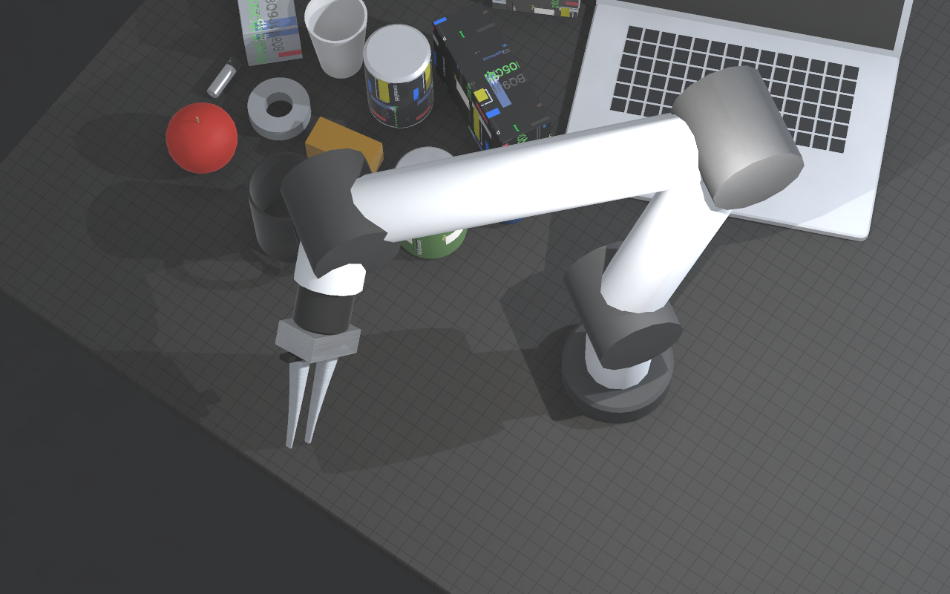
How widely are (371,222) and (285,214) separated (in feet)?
1.279

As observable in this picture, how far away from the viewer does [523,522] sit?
270.0 cm

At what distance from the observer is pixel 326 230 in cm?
247.5

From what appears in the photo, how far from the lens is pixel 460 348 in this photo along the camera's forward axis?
278.4cm

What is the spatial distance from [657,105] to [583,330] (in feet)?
0.976

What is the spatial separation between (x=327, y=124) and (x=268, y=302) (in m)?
0.212

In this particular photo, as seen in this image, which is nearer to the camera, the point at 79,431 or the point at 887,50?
the point at 887,50

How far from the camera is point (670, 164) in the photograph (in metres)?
2.362

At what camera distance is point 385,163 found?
2.879 meters

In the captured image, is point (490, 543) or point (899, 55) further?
point (899, 55)

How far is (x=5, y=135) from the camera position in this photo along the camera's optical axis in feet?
12.823

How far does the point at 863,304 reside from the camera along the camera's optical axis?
279.7 centimetres

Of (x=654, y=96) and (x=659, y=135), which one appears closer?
(x=659, y=135)

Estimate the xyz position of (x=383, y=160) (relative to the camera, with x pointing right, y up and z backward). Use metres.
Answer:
(-0.102, 0.153, -2.881)

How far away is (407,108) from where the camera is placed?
2.854 m

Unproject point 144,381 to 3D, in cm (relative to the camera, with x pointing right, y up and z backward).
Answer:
(-35.5, -9.0, -277.4)

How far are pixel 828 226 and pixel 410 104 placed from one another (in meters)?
0.477
